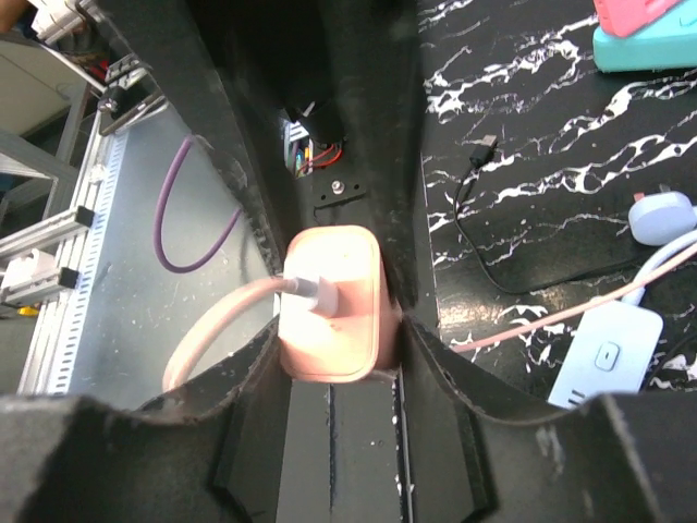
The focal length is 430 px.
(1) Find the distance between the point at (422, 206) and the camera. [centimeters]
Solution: About 41.1 centimeters.
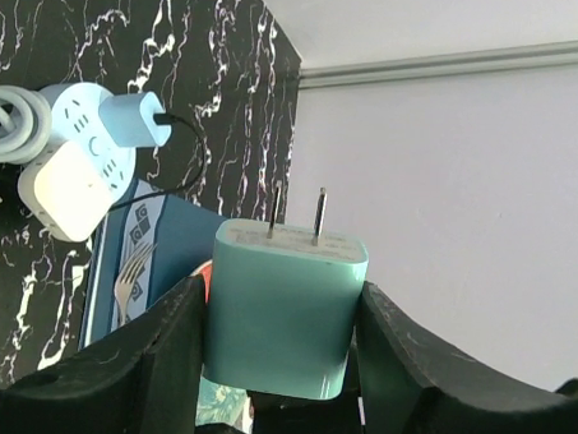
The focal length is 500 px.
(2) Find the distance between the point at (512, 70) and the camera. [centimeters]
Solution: About 80.9 centimeters.
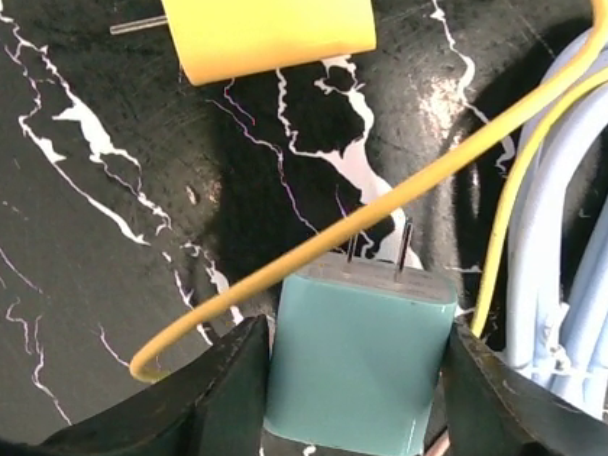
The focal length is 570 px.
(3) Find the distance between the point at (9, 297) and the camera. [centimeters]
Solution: About 17.0 centimeters.
